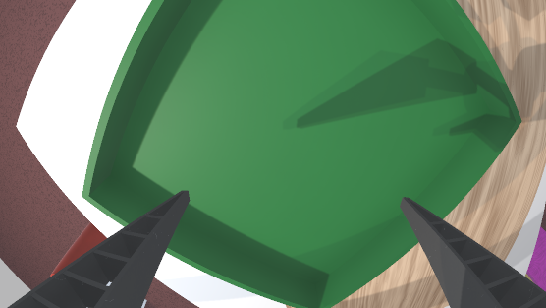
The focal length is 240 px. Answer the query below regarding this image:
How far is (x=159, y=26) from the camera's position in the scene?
11.5 cm

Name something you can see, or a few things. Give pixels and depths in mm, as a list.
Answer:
- tray (299, 126): 163 mm

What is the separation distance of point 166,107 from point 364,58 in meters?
0.14

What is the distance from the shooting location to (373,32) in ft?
0.44

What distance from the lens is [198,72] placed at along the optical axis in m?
0.15

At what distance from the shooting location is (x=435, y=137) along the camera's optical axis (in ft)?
0.54

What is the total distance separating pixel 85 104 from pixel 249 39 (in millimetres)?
147

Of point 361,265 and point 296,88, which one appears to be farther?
point 361,265

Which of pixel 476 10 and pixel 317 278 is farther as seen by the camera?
pixel 317 278

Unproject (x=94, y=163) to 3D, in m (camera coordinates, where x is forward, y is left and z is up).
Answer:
(0.138, 0.124, -0.006)

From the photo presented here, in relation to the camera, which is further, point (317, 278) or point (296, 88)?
point (317, 278)

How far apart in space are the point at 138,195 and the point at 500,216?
16.36 inches

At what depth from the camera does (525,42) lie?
12.2cm

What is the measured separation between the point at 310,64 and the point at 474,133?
15.6 cm

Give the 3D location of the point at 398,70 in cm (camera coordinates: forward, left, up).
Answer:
(14.4, -8.5, 5.7)

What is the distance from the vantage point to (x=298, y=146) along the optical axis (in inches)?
6.64

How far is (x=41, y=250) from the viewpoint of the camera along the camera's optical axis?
1.36 m

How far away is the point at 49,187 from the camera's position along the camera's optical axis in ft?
3.44
